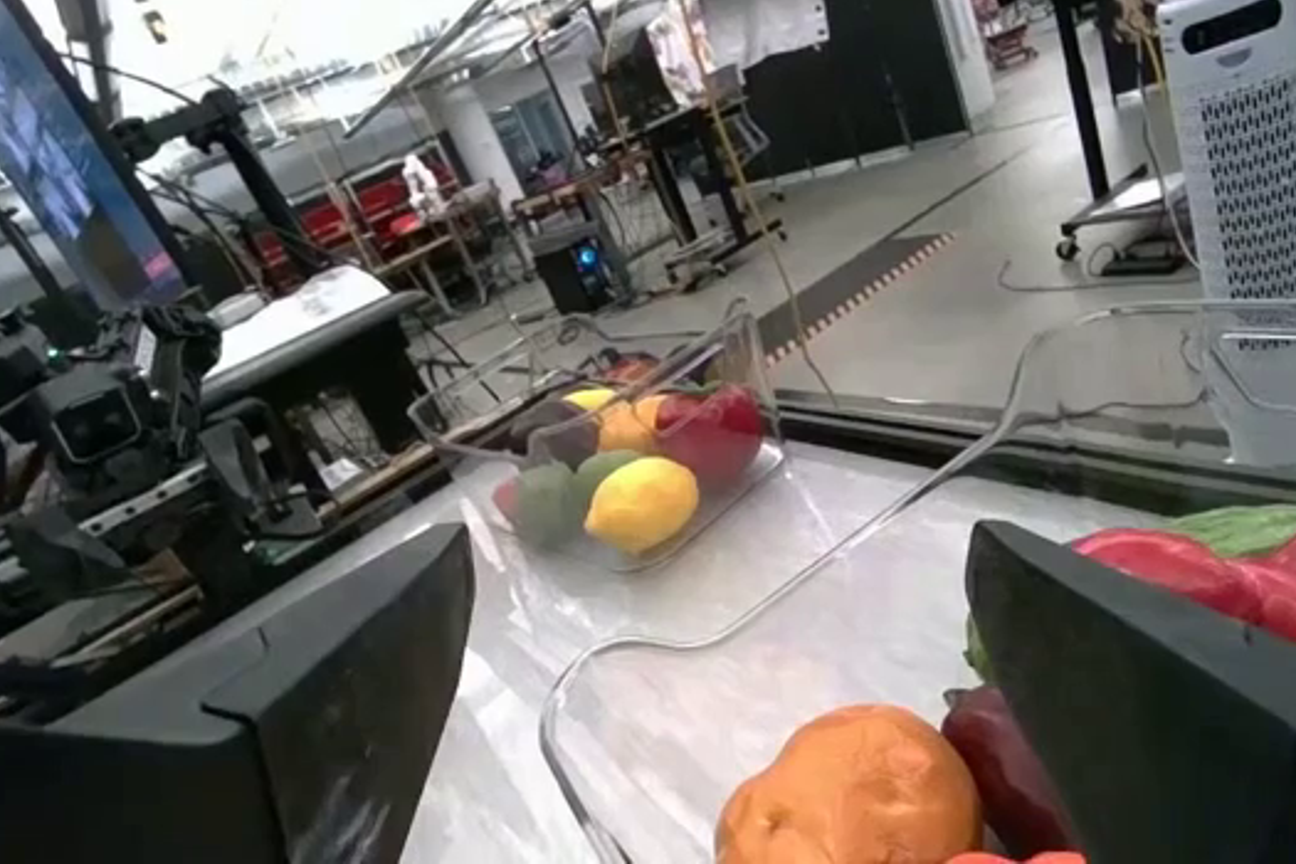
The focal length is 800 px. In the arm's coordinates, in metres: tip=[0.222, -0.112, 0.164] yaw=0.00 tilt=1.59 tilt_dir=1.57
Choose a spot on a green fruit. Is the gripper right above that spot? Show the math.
Green fruit: pixel (546, 519)
Going straight down, the gripper lands: below the image
Error right in the image ~ -0.141 m
Error up in the image ~ 0.391 m
Image right, in the arm's axes = (cos(yaw), sin(yaw)) = (cos(0.00), sin(0.00)) = (1.000, 0.000)
Image up, in the arm's axes = (-sin(yaw), cos(yaw)) = (0.000, 1.000)
Move = error right * image right + error up * image up = -0.141 * (1.000, 0.000) + 0.391 * (0.000, 1.000) = (-0.141, 0.391) m
Target = tip + move = (0.222, -0.112) + (-0.141, 0.391) = (0.081, 0.279) m
Length of the move = sqrt((-0.141)**2 + 0.391**2) = 0.416 m
Lined up (within 0.02 m)? 0.416 >= 0.02, so no
